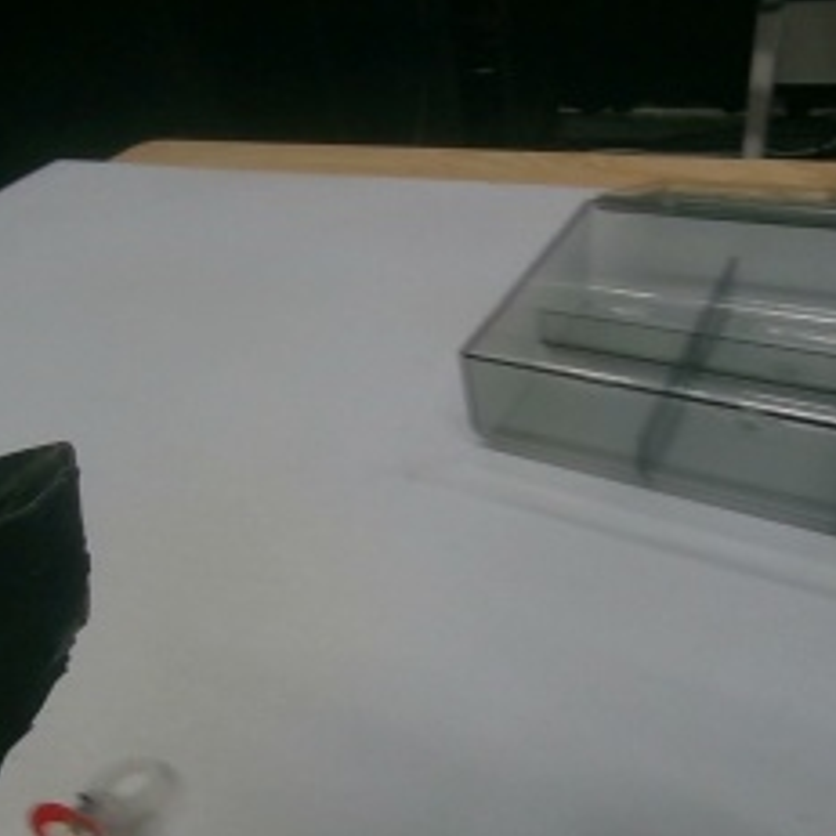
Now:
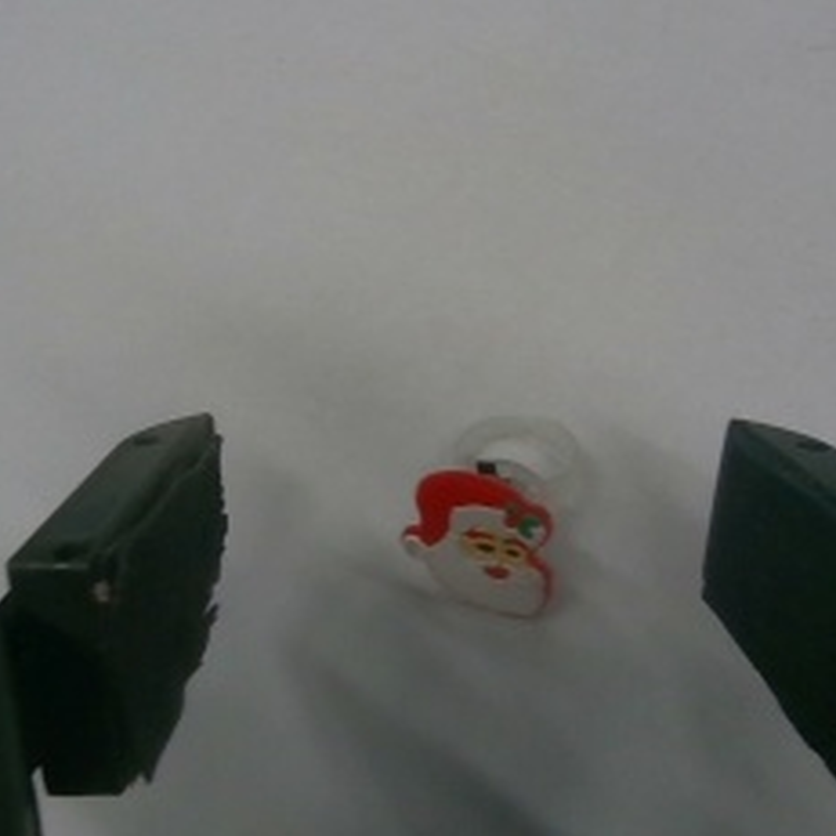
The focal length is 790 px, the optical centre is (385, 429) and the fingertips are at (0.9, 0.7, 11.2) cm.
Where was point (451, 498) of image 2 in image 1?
[42, 820]
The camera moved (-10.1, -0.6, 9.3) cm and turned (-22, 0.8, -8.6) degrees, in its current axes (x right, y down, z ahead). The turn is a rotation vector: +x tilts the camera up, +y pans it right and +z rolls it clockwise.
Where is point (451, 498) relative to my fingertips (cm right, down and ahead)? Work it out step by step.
Same point in image 1: (42, 820)
Lens distortion: small
Corrected for the turn = (42, 820) rotated by (22, -0.8, 8.6) degrees = (32, 441)
Parallax in x = 32 - 451 = -419 px
Pixels from centre = 32 - 385 = -353 px
Depth = (focal length * move right - pixels from centre * move ahead) / parallax = (790 * (-10.1) - (-353) * 9.3) / (-419) = (-7979 - (-3282.9)) / (-419) = -4696.1 / (-419) = 11.2 cm
Right of the camera = (x - centre x) * depth / focal length = (451 - 385) * 11.2 / 790 = 0.9 cm
Down from the camera = (y - centre y) * depth / focal length = (498 - 429) * 11.2 / 790 = 1.0 cm
From the fingertips = (right, down, depth) - fingertips = (0.9, 1.0, 11.2) - (0.9, 0.7, 11.2) = (0.0, 0.3, 0.0) cm
Between the fingers? yes
